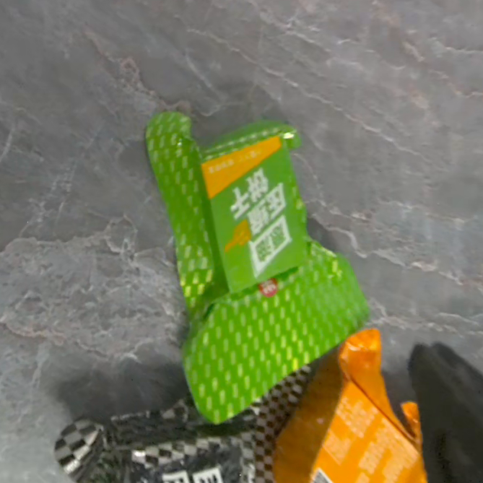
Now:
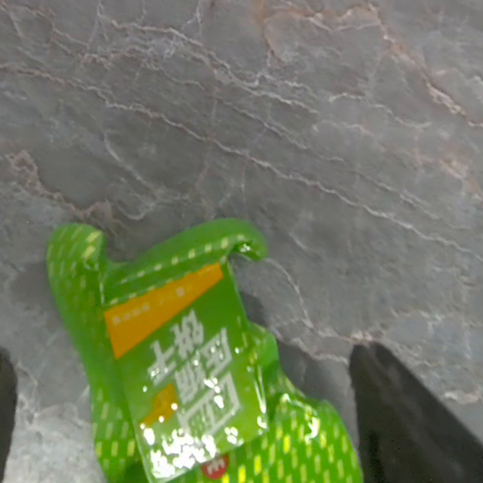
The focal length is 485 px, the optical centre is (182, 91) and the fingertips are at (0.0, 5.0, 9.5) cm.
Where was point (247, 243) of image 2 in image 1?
[290, 132]
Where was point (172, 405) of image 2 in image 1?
[246, 234]
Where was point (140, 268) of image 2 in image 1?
[217, 145]
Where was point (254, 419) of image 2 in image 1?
[299, 251]
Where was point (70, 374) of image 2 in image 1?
[160, 225]
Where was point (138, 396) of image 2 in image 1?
[223, 226]
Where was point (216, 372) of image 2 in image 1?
[275, 213]
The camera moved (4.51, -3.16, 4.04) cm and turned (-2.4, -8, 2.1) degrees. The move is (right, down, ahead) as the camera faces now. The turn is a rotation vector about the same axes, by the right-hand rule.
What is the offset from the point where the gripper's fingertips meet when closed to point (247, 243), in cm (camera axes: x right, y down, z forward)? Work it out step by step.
In image 1: (290, 132)
Lens distortion: small
Without the rotation = (290, 132) rotated by (2.4, 8, -2.1) degrees = (365, 107)
Parallax in y = 107 - 243 = -136 px
Pixels from centre = 107 - 91 = 16 px
Depth = (focal length * move down - pixels from centre * move ahead) / parallax = (485 * (-3.16) - 16 * 4.04) / (-136) = (-1532.6 - 64.64) / (-136) = -1597.24 / (-136) = 11.7 cm
Right of the camera ~ 1.6 cm
Down from the camera ~ 3.4 cm
From the fingertips = (right, down, depth) - fingertips = (1.6, 3.4, 11.7) - (0.0, 5.0, 9.5) = (1.6, -1.6, 2.2) cm
Would the fingertips close on that exact spot? no
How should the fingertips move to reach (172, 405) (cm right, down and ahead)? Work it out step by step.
In image 1: (246, 234)
Lens distortion: small
Without the rotation = (246, 234) rotated by (2.4, 8, -2.1) degrees = (320, 212)
Parallax in y = 212 - 405 = -193 px
Pixels from centre = 212 - 91 = 121 px
Depth = (focal length * move down - pixels from centre * move ahead) / parallax = (485 * (-3.16) - 121 * 4.04) / (-193) = (-1532.6 - 488.84) / (-193) = -2021.44 / (-193) = 10.5 cm
Right of the camera ~ -0.2 cm
Down from the camera ~ 6.4 cm
From the fingertips = (right, down, depth) - fingertips = (-0.2, 6.4, 10.5) - (0.0, 5.0, 9.5) = (-0.2, 1.4, 1.0) cm
Would the fingertips close on that exact spot? maybe
